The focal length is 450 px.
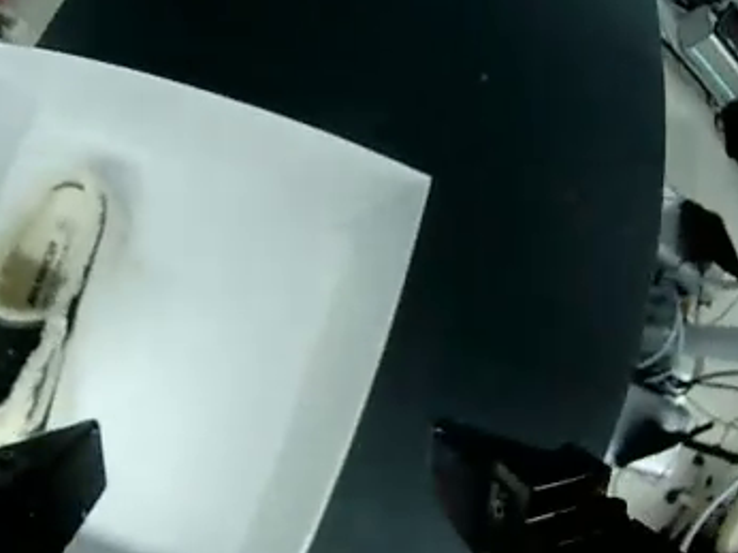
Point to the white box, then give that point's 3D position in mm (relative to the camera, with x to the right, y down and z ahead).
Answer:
(271,368), at (-72, 70, 334)

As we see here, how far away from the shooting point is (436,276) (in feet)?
1.271

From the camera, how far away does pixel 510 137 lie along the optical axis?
0.425 meters

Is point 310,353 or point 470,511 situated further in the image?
point 310,353

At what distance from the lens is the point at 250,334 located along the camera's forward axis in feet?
1.081

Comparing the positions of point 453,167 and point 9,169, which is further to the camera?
point 453,167

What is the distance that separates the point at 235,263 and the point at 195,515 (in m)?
0.208

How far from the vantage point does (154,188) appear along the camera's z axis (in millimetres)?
308

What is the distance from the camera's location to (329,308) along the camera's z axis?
1.150 ft

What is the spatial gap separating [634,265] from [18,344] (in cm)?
60.6

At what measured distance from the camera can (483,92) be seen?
0.417 m

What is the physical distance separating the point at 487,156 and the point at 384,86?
0.116m

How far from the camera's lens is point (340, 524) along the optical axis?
351 mm

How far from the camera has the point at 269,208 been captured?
338 mm

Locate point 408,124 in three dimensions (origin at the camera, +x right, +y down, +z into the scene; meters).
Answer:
(0.039, -0.133, 0.386)

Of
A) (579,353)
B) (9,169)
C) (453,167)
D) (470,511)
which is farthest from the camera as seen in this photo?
(579,353)

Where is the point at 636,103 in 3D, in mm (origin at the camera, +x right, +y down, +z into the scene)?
(384, -227, 512)

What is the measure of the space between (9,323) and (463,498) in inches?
10.53
